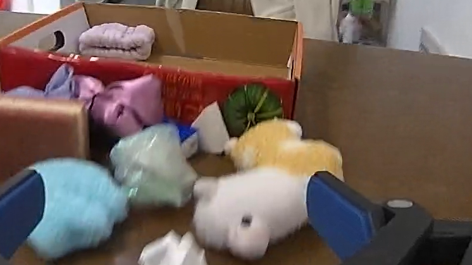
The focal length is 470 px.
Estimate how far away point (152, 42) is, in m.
0.64
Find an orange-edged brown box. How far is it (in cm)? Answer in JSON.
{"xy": [205, 56], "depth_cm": 64.9}
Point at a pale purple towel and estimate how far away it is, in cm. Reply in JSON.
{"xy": [124, 42], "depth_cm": 61.6}
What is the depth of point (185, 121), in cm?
44.5
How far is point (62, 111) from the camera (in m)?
0.34
